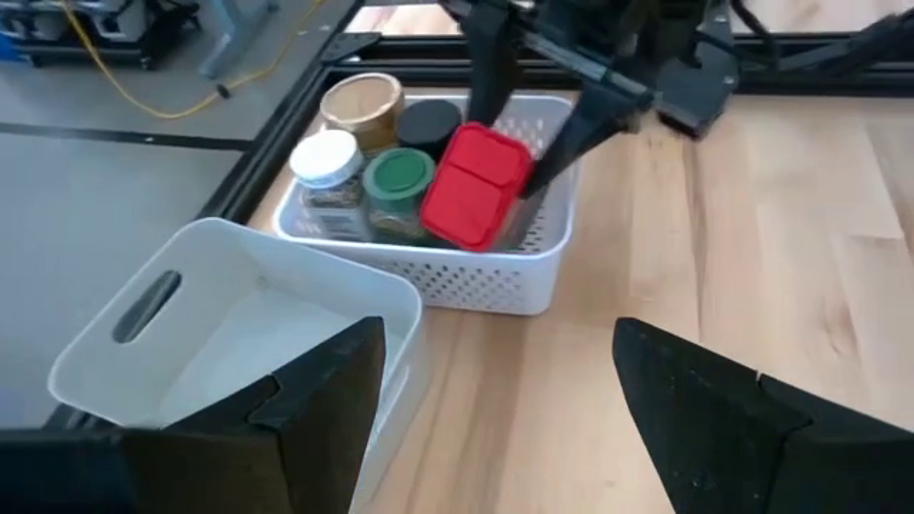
is the red-lidded box at [483, 170] farther from the camera than the white slotted bin at [267, 294] or closer? one word please
Answer: closer
Along the horizontal axis of the image, is the perforated white basket at [493, 283] left or right of the white slotted bin at [267, 294]?
Answer: right
Should the green-lidded jar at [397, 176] go left or right, in this view, to end up in line with the gripper?
Answer: right
Taking the red-lidded box at [483, 170] as the fixed target, in which direction, right or left, must the white slotted bin at [267, 294] travel within the frame?
Answer: right
